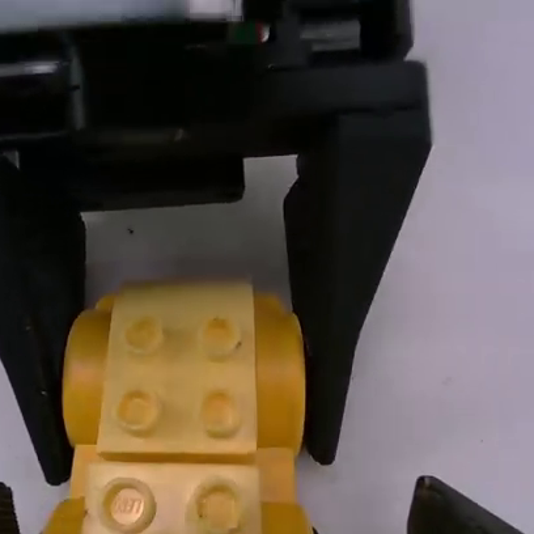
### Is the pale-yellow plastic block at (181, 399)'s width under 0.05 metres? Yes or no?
yes

